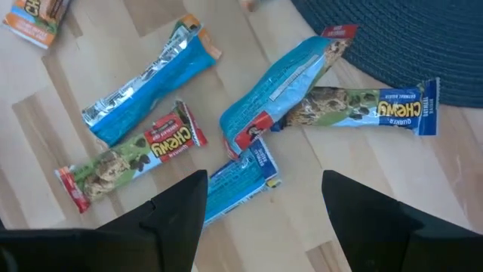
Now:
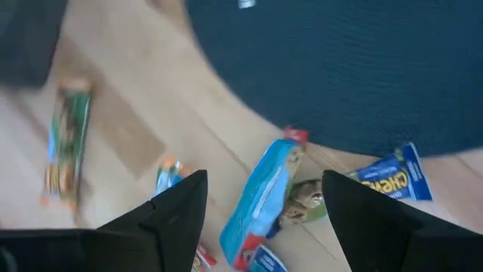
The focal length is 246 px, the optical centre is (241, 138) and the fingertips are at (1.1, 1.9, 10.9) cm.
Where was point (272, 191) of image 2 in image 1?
[301, 76]
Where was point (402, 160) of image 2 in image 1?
[423, 92]
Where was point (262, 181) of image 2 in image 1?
[292, 64]
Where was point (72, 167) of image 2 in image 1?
out of view
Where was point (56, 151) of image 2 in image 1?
out of view
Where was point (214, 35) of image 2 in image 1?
out of view
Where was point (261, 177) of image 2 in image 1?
[293, 59]
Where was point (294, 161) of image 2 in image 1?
[334, 51]
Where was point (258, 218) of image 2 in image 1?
[275, 100]
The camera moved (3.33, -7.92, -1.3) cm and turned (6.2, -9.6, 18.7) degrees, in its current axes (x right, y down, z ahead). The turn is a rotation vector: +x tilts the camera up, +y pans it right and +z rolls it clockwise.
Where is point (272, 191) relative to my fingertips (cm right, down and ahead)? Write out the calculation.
Same point in image 1: (301, 76)
Lens distortion: small
Without the rotation = (301, 76) rotated by (-6.2, 9.6, -18.7) degrees = (324, 78)
Shift in y = 78 - 191 = -113 px
Pixels from centre = 78 - 138 = -60 px
Depth = (focal length × move down - pixels from centre × move ahead) / shift = (246 × (-7.92) - (-60) × (-1.3)) / (-113) = (-1948.32 - 78) / (-113) = -2026.32 / (-113) = 17.9 cm
Right of the camera = (x - centre x) × depth / focal length = (272 - 241) × 17.9 / 246 = 2.3 cm
Down from the camera = (y - centre y) × depth / focal length = (191 - 138) × 17.9 / 246 = 3.9 cm
From the fingertips = (right, down, depth) - fingertips = (2.3, 3.9, 17.9) - (1.1, 1.9, 10.9) = (1.2, 2.0, 7.0) cm
Between the fingers? no
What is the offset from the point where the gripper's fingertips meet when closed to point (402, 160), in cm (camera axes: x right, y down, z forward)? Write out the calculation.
Same point in image 1: (423, 92)
Lens distortion: small
Without the rotation = (423, 92) rotated by (-6.2, 9.6, -18.7) degrees = (464, 45)
Shift in y = 45 - 160 = -115 px
Pixels from centre = 45 - 138 = -93 px
Depth = (focal length × move down - pixels from centre × move ahead) / shift = (246 × (-7.92) - (-93) × (-1.3)) / (-115) = (-1948.32 - 120.9) / (-115) = -2069.22 / (-115) = 18.0 cm
Right of the camera = (x - centre x) × depth / focal length = (402 - 241) × 18.0 / 246 = 11.8 cm
Down from the camera = (y - centre y) × depth / focal length = (160 - 138) × 18.0 / 246 = 1.6 cm
From the fingertips = (right, down, depth) - fingertips = (11.8, 1.6, 18.0) - (1.1, 1.9, 10.9) = (10.7, -0.3, 7.1) cm
Between the fingers? no
